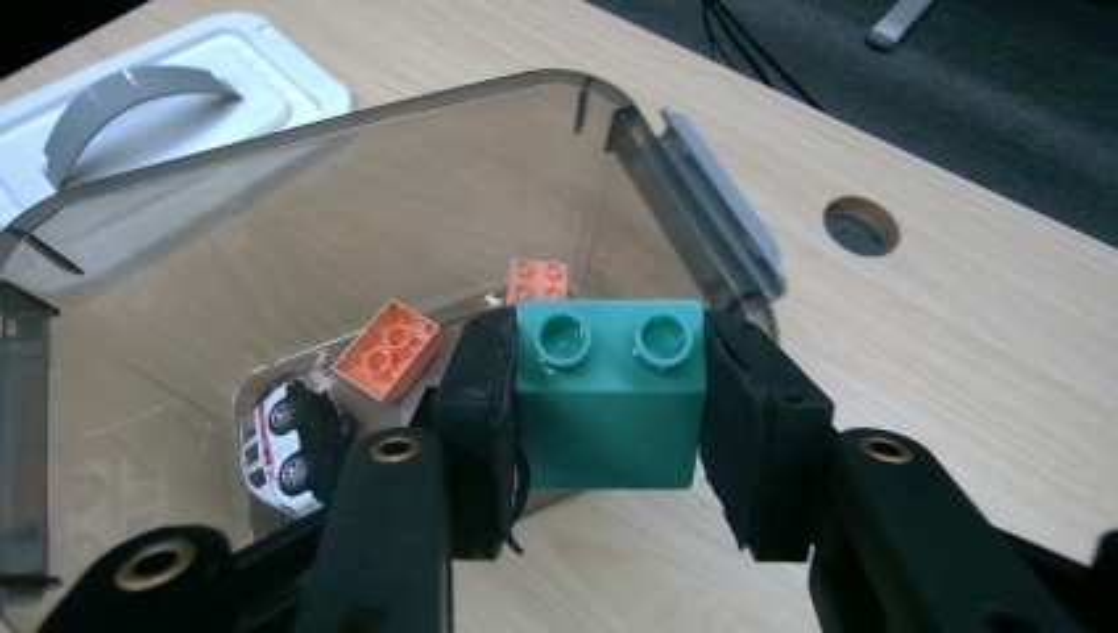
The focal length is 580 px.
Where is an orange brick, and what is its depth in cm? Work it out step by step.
Position in the image: (394, 349)
Opposite edges: (362, 388), (421, 314)
Apparent span = √((421 − 362)² + (388 − 314)²) = 95 px
Actual span ≈ 4.7 cm
Distance from the camera = focal length × actual span ÷ apparent span = 580 × 4.7 ÷ 95 = 28.7 cm
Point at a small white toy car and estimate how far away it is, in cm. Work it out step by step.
Position in the image: (296, 441)
Opposite edges: (266, 502), (320, 394)
Apparent span = √((320 − 266)² + (502 − 394)²) = 121 px
Actual span ≈ 5.3 cm
Distance from the camera = focal length × actual span ÷ apparent span = 580 × 5.3 ÷ 121 = 25.4 cm
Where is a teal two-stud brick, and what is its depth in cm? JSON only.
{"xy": [610, 360], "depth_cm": 9.4}
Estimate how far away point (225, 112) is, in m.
0.39
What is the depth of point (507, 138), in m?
0.25
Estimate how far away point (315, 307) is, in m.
0.30
